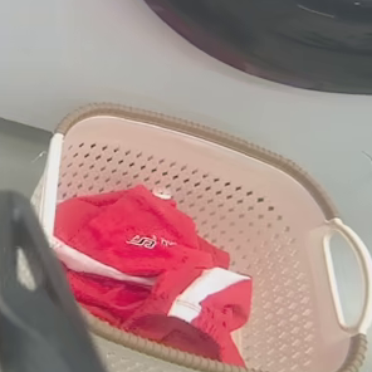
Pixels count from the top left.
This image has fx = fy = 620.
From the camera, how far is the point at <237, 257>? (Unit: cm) 72.5cm.
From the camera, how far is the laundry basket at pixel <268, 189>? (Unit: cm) 69.2cm.
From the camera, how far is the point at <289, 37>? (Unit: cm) 54.2cm.
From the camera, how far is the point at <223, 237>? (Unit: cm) 73.3cm.
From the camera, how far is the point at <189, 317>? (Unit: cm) 54.2cm.
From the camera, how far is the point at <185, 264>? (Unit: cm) 61.4cm.
